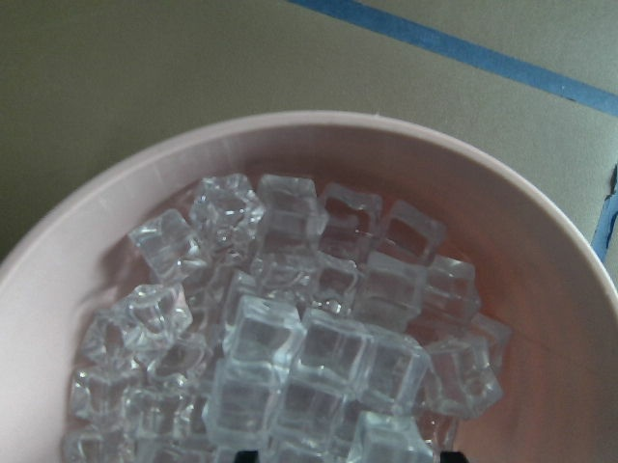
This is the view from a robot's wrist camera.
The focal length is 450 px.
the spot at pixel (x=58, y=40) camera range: 19 centimetres
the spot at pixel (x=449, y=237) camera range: 17 centimetres
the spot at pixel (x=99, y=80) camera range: 20 centimetres
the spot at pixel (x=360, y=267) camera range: 17 centimetres
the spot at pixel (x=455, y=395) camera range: 17 centimetres
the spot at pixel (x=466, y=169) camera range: 13 centimetres
